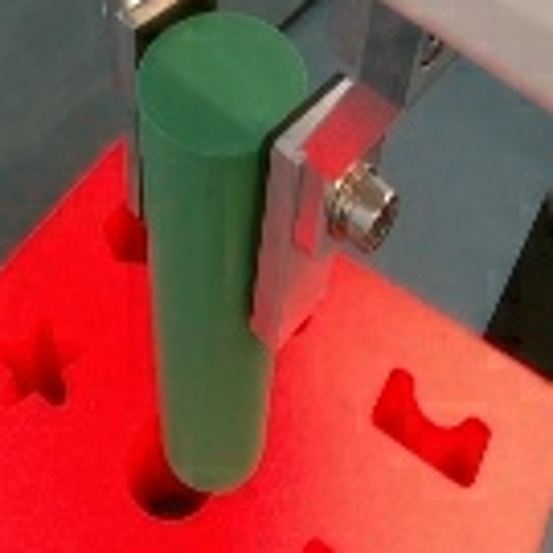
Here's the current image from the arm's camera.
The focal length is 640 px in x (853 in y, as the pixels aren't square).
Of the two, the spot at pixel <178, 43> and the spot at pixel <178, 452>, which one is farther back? the spot at pixel <178, 452>
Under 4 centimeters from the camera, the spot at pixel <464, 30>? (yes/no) no
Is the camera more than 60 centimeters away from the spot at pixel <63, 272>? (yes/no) no
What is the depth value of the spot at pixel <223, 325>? approximately 13.9 centimeters
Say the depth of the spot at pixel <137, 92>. approximately 12.0 centimeters
